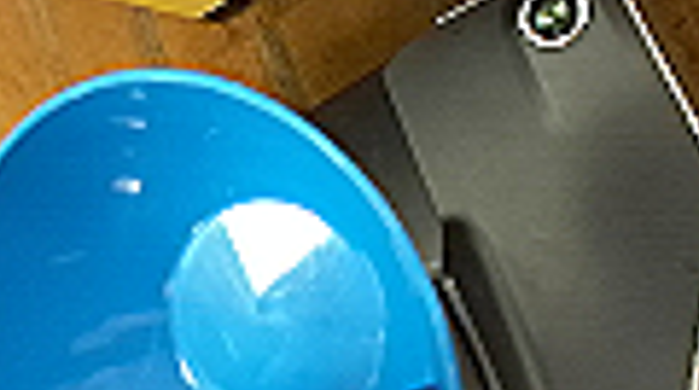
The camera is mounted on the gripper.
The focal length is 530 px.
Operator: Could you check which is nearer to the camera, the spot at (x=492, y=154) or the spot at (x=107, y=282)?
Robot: the spot at (x=107, y=282)
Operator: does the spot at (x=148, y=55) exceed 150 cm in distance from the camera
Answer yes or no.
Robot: no
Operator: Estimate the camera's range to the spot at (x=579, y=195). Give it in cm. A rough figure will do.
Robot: 46 cm
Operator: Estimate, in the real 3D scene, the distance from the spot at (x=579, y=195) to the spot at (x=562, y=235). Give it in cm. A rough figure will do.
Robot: 4 cm
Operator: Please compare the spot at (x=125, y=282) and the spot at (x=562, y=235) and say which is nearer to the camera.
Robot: the spot at (x=125, y=282)
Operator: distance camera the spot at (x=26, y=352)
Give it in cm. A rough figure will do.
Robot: 19 cm
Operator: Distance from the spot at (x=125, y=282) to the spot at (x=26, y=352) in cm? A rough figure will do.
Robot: 4 cm
